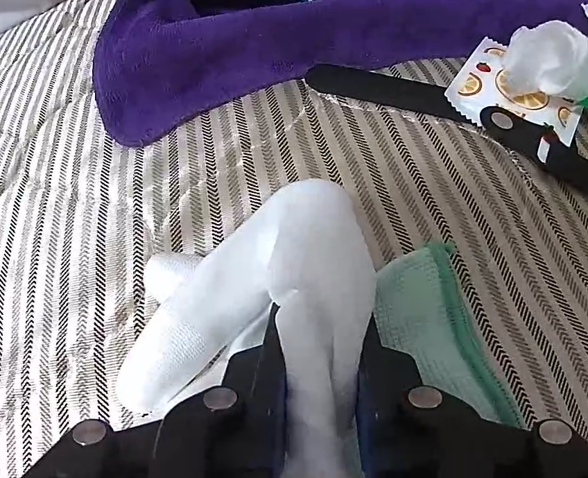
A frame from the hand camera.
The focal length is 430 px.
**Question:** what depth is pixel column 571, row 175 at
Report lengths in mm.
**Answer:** 153

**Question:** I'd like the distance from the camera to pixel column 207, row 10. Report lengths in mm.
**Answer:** 207

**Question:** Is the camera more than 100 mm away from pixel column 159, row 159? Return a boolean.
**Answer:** true

